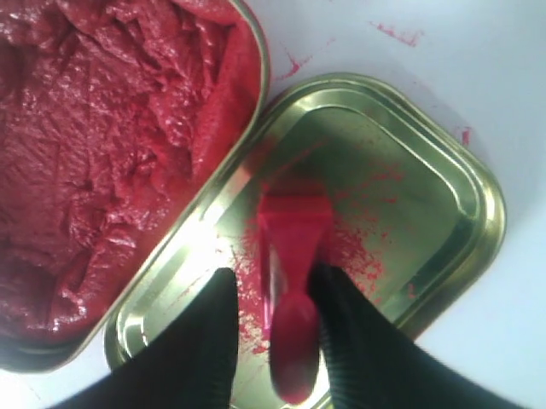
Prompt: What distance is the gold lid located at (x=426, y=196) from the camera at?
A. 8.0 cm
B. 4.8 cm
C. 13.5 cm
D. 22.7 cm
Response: C

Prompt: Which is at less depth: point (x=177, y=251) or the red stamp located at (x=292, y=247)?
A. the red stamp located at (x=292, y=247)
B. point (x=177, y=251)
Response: A

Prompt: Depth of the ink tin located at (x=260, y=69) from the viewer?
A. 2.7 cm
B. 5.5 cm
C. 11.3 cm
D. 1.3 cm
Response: C

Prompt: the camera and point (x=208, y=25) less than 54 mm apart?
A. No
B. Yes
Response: A

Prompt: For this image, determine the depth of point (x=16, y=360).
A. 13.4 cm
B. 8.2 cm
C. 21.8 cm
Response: A

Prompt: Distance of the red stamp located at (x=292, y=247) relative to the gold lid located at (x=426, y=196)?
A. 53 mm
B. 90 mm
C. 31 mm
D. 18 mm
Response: A

